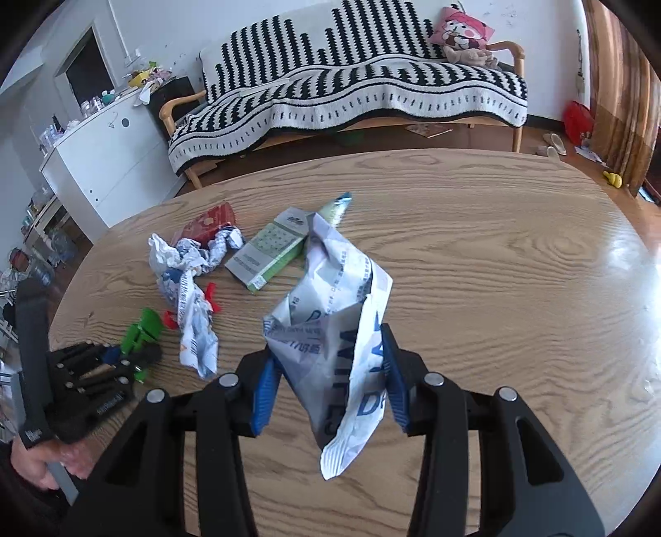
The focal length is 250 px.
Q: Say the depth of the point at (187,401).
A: ~6.9 centimeters.
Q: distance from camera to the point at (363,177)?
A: ~30.9 centimeters.
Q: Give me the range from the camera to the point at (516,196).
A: ~23.6 centimeters.
